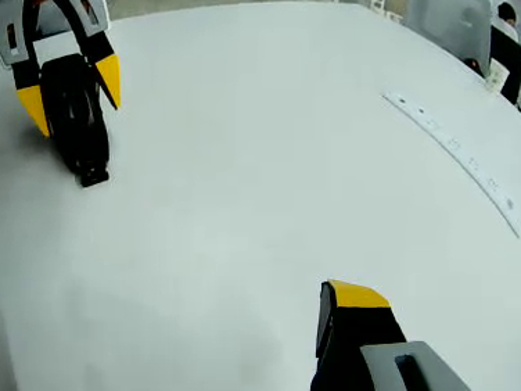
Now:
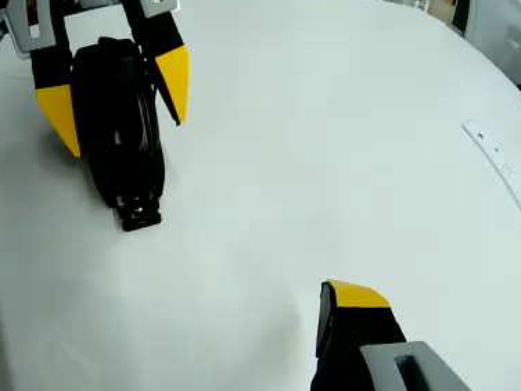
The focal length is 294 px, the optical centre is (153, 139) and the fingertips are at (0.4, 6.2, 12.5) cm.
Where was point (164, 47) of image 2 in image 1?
[101, 56]
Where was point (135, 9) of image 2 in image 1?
[80, 31]
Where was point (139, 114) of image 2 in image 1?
[86, 102]
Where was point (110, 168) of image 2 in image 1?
[72, 140]
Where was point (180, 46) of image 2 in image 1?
[112, 54]
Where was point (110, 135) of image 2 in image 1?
[66, 110]
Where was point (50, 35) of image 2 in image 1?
[25, 52]
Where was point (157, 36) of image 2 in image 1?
[96, 49]
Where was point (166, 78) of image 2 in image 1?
[104, 76]
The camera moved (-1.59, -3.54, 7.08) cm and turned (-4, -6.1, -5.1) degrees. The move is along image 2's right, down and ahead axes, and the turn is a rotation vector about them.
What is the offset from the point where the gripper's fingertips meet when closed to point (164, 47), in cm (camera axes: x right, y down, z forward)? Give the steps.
In image 1: (101, 56)
Lens distortion: small
Corrected for the turn = (101, 56) rotated by (4, 6.1, 5.1) degrees = (141, 32)
Disparity in x = 141 - 164 = -23 px
Pixels from centre = 141 - 153 = -12 px
Depth = (focal length × move right - pixels from centre × move ahead) / disparity = (294 × (-1.59) - (-12) × 7.08) / (-23) = (-467.46 - (-84.96)) / (-23) = -382.5 / (-23) = 16.6 cm
Right of the camera ≈ 0.6 cm
Down from the camera ≈ -5.4 cm
Offset = (right, down, depth) - fingertips = (0.6, -5.4, 16.6) - (0.4, 6.2, 12.5) = (0.2, -11.6, 4.1) cm
Between the fingers? no
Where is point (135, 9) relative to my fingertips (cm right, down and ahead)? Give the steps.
In image 1: (80, 31)
Lens distortion: too large to triangulate
Depth ≈ 16.0 cm
Right of the camera ≈ -1.1 cm
Down from the camera ≈ -7.7 cm
Offset = (right, down, depth) - fingertips = (-1.1, -7.7, 16.0) - (0.4, 6.2, 12.5) = (-1.5, -13.9, 3.5) cm
Between the fingers? no
